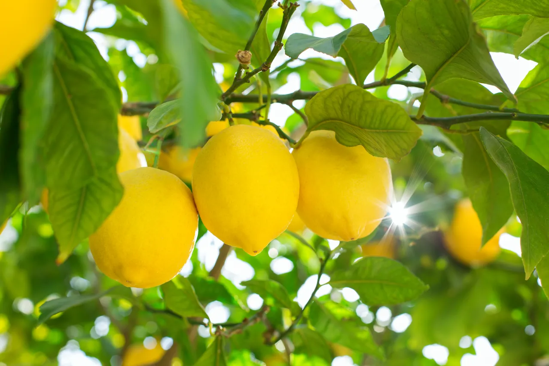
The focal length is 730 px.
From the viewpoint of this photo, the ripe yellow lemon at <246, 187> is 44.4 cm away.
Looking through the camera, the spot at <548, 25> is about 46.2 cm away.
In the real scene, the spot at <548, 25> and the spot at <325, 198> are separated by 17.7 cm, point to point.
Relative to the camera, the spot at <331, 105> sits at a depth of 46.3 cm.
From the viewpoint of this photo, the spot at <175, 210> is 46.3 cm away.
